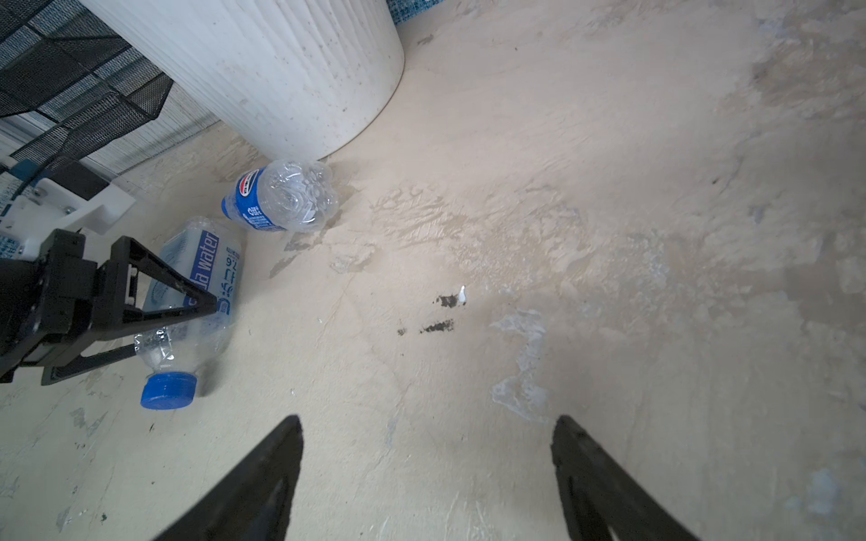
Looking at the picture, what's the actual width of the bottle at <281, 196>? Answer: ~0.058 metres
